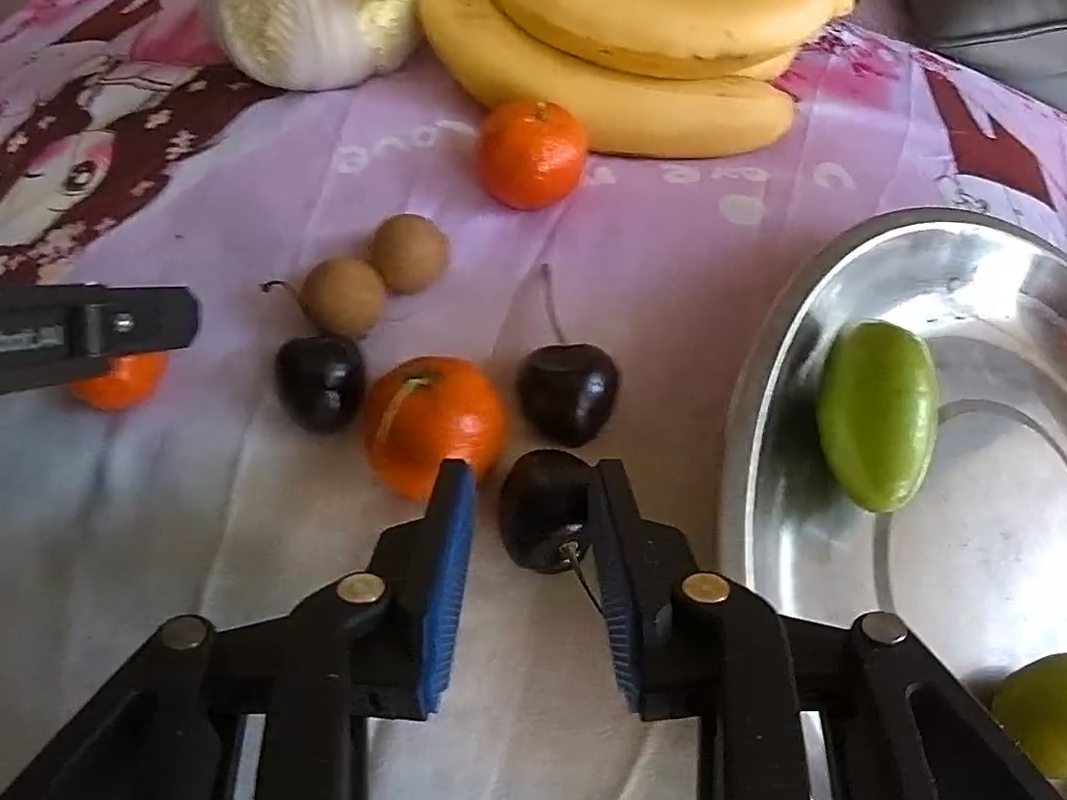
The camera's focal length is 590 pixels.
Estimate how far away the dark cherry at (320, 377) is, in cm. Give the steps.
Actual size ≈ 2.7 cm
Opposite edges: (315, 336), (329, 433)
Apparent size = √((329 − 315)² + (433 − 336)²) = 98 px
Depth = focal length × actual size / apparent size = 590 × 2.7 / 98 = 16.3 cm
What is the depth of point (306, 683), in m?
0.060
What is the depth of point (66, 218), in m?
0.209
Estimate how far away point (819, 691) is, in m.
0.063
